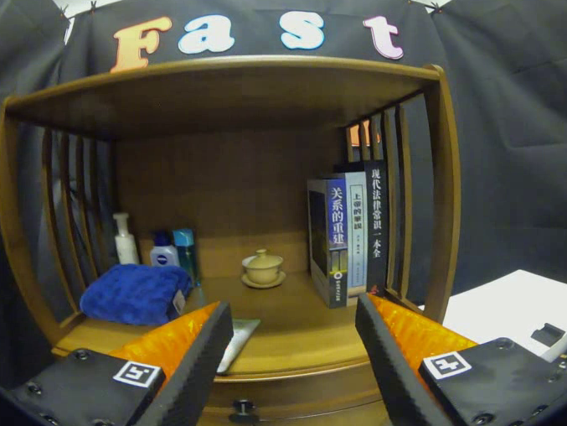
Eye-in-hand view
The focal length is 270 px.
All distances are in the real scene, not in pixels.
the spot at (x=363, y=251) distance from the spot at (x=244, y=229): 300 mm
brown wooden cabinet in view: yes
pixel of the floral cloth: not in view
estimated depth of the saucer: 565 mm
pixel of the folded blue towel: (x=136, y=293)
